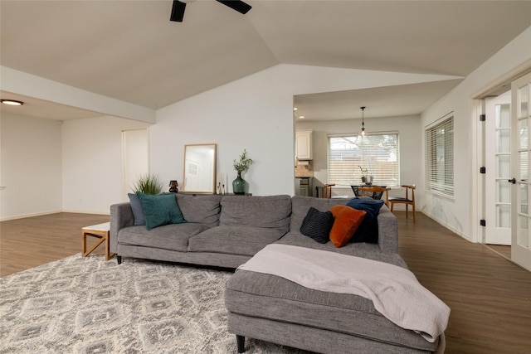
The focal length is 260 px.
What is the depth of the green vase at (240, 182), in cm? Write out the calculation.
Endpoints: (240, 172), (240, 194)
Real size ≈ 40.0 cm
Apparent size = 194 - 172 = 22 px
Distance = focal length * real size / apparent size = 260 * 40.0 / 22 = 472.7 cm
